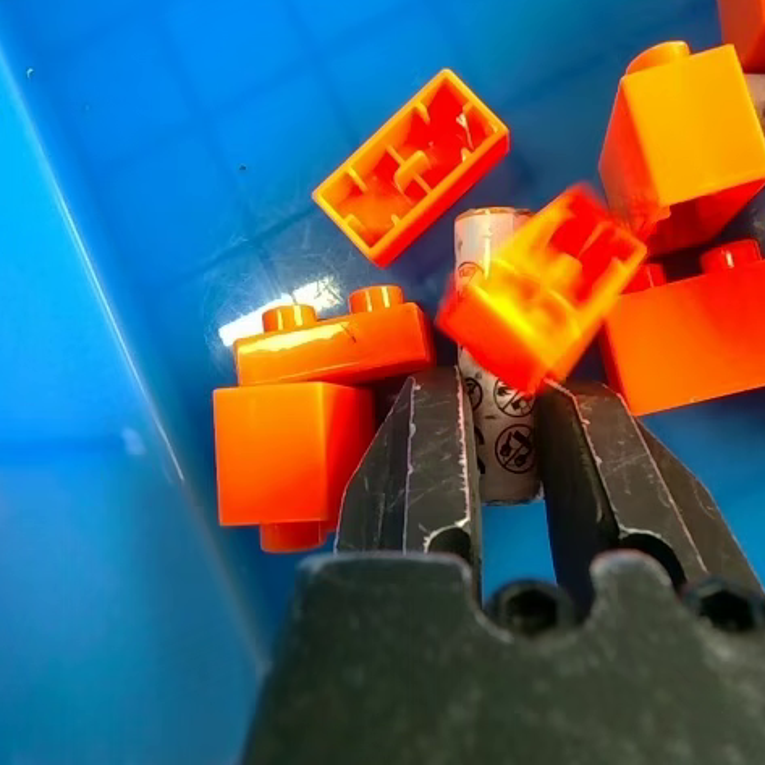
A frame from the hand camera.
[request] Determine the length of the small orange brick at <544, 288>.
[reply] I'd put the small orange brick at <544, 288> at 28 millimeters.
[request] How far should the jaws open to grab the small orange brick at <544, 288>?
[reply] About 16 millimeters, judging by the image.
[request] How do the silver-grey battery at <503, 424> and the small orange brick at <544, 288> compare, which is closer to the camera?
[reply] The small orange brick is nearer.
